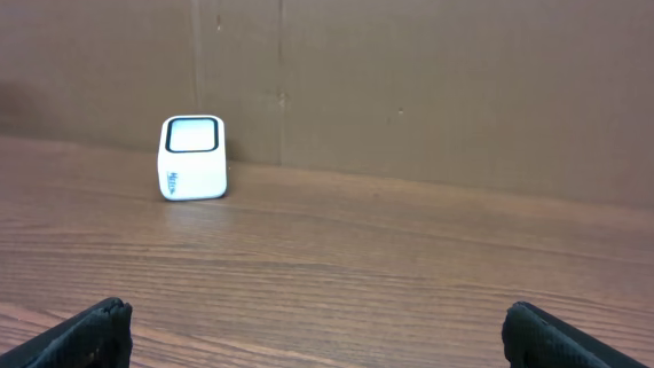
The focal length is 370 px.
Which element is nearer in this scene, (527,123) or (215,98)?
(527,123)

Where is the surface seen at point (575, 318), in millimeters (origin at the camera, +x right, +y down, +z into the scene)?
(239, 129, 355)

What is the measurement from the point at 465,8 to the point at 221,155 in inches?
15.53

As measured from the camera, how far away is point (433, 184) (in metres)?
0.618

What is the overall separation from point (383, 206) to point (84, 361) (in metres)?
0.479

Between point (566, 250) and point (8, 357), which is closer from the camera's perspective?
point (8, 357)

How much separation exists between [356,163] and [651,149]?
0.439 m

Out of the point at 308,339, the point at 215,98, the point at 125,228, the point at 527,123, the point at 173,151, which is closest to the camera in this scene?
the point at 308,339

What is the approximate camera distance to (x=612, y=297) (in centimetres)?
38.5

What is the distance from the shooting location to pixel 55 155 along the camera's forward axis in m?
0.645

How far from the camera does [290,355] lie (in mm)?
299

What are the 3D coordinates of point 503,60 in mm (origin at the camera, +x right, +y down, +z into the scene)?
(252, -177, 529)

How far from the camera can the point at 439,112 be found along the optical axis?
0.575 meters

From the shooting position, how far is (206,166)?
507mm

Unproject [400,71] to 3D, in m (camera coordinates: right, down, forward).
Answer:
(0.110, -0.169, 0.559)

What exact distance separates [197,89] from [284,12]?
19.7cm

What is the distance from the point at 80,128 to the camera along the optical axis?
699 millimetres

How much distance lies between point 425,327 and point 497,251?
0.171 m

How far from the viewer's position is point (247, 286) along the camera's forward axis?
371 millimetres

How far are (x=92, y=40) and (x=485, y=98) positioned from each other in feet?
2.122

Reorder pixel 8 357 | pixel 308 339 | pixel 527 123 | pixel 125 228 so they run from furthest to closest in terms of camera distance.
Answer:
pixel 527 123 > pixel 125 228 > pixel 308 339 > pixel 8 357

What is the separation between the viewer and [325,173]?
634 mm
